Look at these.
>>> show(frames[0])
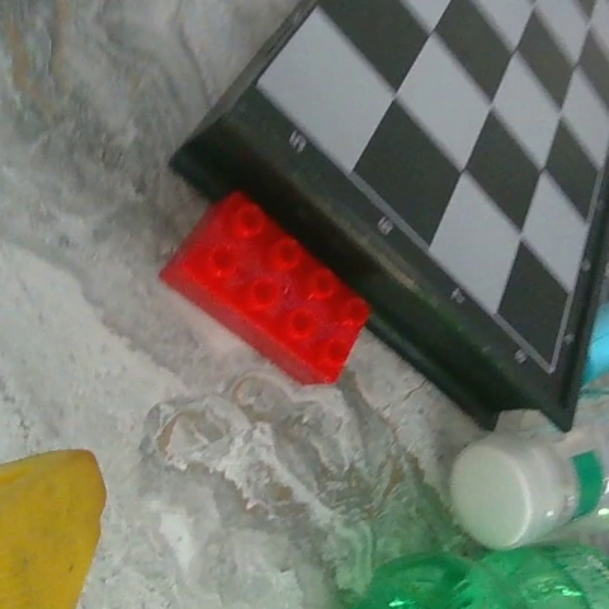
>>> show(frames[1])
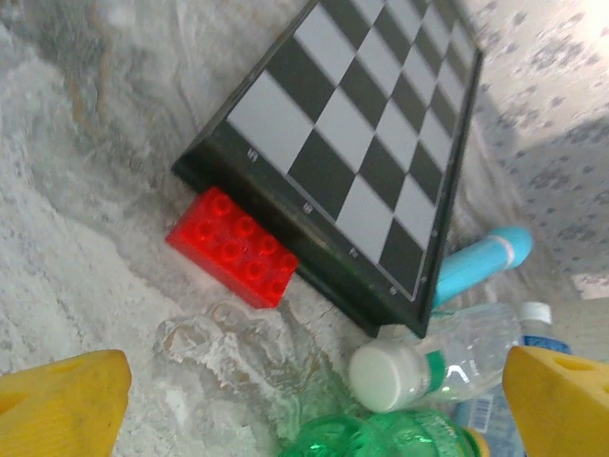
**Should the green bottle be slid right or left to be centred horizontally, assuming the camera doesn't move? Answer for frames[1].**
Left

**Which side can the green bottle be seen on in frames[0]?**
Right

